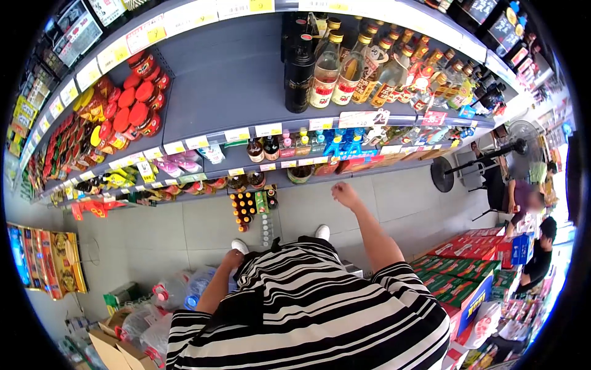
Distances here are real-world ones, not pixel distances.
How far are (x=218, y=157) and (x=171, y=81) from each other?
406 millimetres

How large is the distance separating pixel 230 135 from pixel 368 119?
43.7cm

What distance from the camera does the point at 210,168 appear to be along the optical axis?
86.9 centimetres

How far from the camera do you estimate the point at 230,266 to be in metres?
0.549

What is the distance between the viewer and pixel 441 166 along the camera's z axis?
1.485 meters

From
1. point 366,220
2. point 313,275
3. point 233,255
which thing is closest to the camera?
point 313,275

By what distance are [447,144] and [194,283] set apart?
191.3 centimetres

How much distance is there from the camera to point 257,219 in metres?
1.307

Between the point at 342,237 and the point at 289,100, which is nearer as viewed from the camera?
the point at 289,100

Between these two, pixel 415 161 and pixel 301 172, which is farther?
pixel 415 161

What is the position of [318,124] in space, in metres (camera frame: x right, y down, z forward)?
(0.078, -0.164, 0.545)

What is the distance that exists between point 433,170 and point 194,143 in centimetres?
193.2

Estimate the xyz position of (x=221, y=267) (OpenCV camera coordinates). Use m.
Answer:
(-0.220, 0.271, 0.507)

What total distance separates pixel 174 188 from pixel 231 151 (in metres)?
0.533

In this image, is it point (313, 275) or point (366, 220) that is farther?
point (366, 220)

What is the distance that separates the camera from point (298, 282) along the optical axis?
29.3 centimetres

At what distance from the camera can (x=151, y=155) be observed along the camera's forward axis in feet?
1.656

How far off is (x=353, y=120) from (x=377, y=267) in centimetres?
43.4

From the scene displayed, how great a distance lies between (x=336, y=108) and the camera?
0.539 meters

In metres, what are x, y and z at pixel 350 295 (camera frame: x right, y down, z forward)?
(0.087, 0.174, 0.235)

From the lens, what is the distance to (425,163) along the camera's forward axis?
1.392 meters

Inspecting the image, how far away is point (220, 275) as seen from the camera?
48.3 centimetres

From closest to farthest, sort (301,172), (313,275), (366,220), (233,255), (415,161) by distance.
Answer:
(313,275), (366,220), (233,255), (301,172), (415,161)
